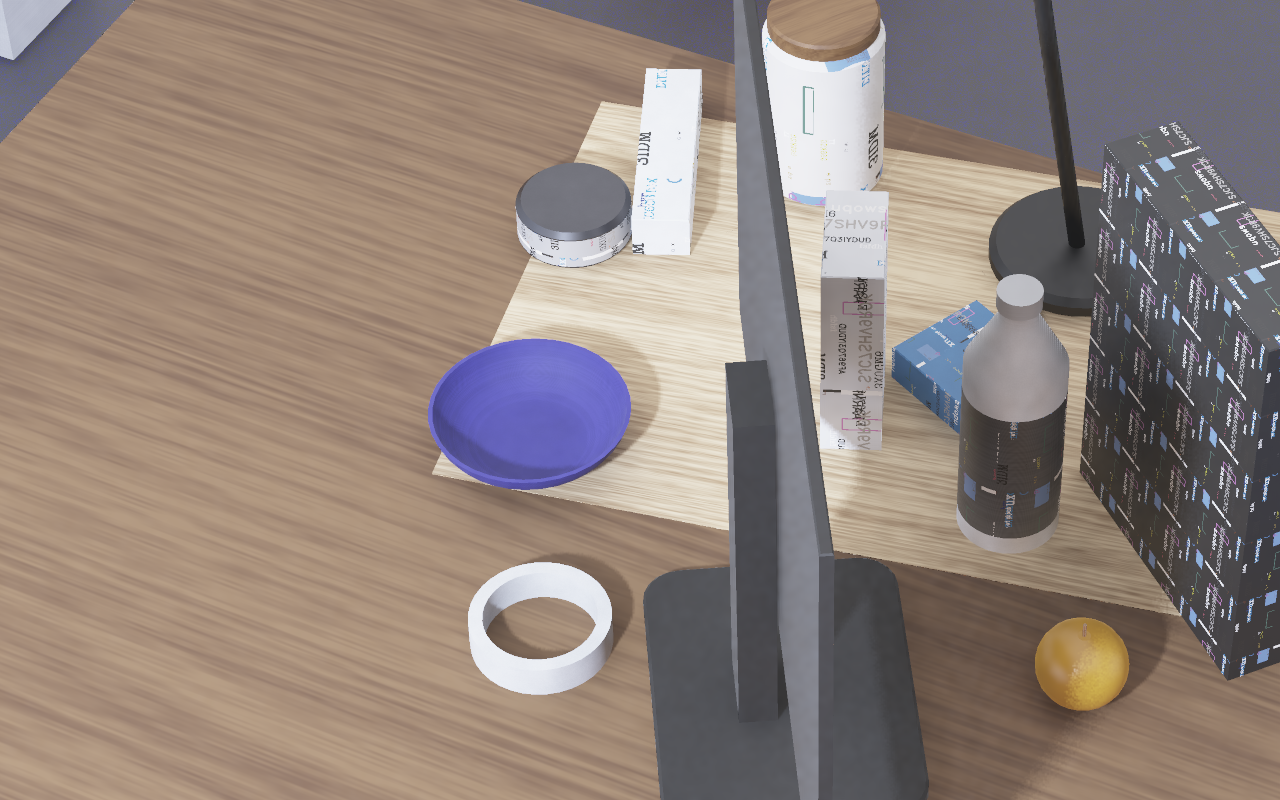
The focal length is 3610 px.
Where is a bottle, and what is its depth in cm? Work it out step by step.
Position in the image: (1012, 424)
Opposite edges: (961, 410), (1065, 417)
Size in the image = sqrt((1065 - 961)^2 + (417 - 410)^2) = 104 px
True size: about 6.8 cm
Depth = focal length * true size / size in the image = 3610 * 6.8 / 104 = 236.0 cm
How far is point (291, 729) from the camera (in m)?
2.338
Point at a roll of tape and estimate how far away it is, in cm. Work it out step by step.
Position in the image: (549, 669)
Opposite edges: (469, 634), (612, 622)
Size in the image = sqrt((612 - 469)^2 + (634 - 622)^2) = 144 px
True size: about 9.3 cm
Depth = focal length * true size / size in the image = 3610 * 9.3 / 144 = 233.1 cm
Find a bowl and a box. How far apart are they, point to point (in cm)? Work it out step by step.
Bowl: at (529, 413), depth: about 252.9 cm
Box: at (1189, 390), depth: about 225.6 cm
Gap in the image plane: about 42.1 cm
Depth gap = 252.9 - 225.6 = 27.3 cm
Distance = sqrt(gap in the image plane^2 + depth gap^2) = sqrt(42.1^2 + 27.3^2) = 50.2 cm
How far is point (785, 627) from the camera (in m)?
2.189
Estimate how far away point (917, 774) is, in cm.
228.2
